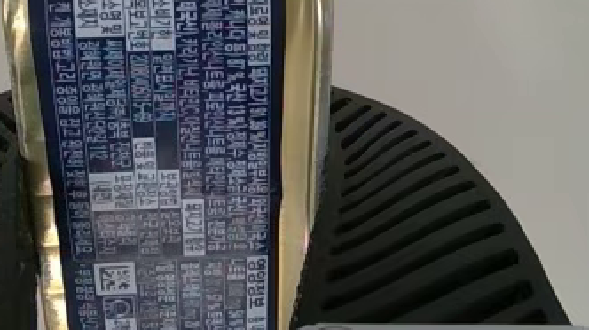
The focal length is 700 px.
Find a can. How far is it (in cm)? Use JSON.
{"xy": [167, 29], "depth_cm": 9.8}
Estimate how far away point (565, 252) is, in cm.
30.3
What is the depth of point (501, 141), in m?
0.276
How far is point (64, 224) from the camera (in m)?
0.106
